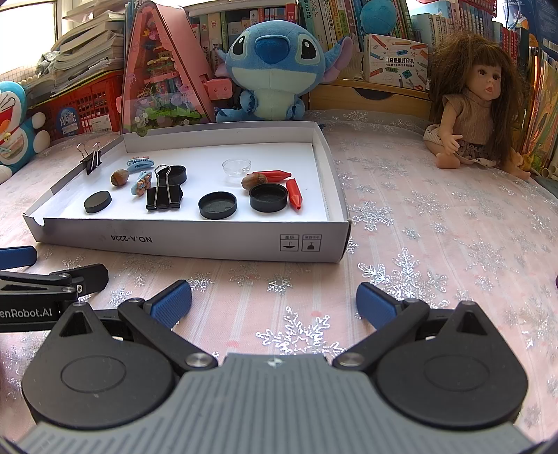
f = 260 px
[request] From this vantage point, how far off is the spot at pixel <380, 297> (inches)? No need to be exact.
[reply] about 4 in
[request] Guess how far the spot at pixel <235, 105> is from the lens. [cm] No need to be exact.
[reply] about 39 cm
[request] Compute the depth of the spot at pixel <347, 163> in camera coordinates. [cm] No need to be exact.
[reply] about 31 cm
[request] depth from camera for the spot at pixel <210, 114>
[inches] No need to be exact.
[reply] about 15 in
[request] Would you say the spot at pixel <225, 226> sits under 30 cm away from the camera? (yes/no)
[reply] yes
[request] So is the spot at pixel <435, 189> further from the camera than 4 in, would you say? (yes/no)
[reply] yes
